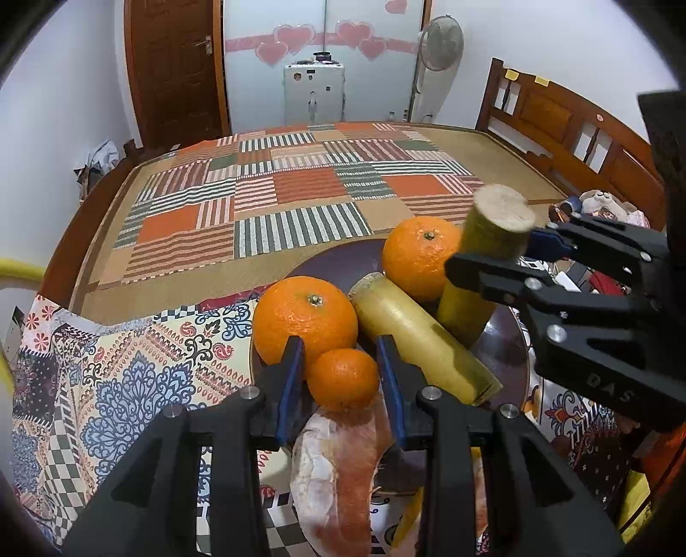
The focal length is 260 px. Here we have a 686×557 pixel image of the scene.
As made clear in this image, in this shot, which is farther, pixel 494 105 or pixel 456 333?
pixel 494 105

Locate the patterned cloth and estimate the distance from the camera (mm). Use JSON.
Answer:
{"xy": [128, 364], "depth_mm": 158}

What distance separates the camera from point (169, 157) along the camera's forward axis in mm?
835

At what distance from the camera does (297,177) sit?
696 mm

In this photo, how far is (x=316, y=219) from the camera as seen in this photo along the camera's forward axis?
0.57 m

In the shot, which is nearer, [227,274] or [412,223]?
[412,223]

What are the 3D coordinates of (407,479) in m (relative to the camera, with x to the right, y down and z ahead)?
(0.034, 0.109, 0.107)

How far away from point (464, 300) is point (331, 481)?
0.375 feet

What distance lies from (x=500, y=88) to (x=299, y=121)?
124.3 cm

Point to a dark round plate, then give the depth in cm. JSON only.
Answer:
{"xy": [343, 261], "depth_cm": 21.2}

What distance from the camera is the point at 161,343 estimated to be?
0.17 metres

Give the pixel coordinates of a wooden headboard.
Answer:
[570,128]

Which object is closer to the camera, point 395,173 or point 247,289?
point 247,289

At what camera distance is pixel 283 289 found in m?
0.14

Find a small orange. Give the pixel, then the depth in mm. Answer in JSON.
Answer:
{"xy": [341, 378], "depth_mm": 105}

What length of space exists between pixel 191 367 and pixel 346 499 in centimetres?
14.6

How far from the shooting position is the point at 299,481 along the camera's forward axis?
0.276 feet

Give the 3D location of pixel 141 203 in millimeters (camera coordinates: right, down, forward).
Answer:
(-626, -225, 616)

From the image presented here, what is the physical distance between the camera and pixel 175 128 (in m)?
1.77

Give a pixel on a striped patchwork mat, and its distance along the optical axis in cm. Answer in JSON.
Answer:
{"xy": [291, 193], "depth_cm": 64.1}

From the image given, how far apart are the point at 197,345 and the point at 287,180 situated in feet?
1.98

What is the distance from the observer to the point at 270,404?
74 mm
